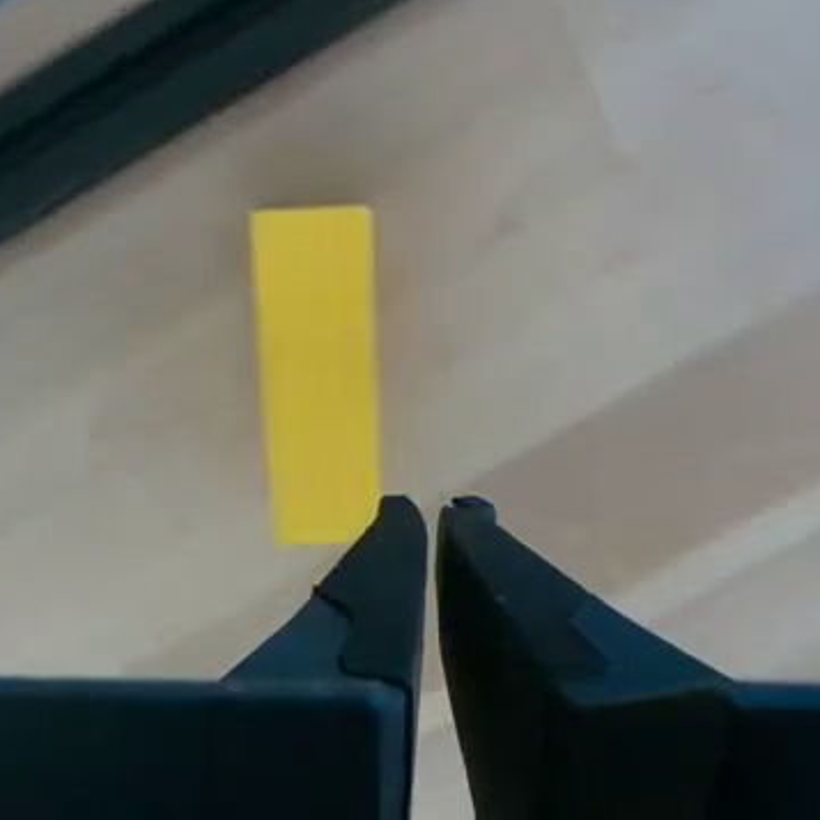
How far off is the yellow block from whoever took this picture?
1) 5.8 in
2) 3.9 in
-> 1
The yellow block: how wide?
-> 0.9 in
I need the length of the yellow block.
1) 11.2 in
2) 22.5 in
3) 5.6 in
4) 2.8 in
-> 4
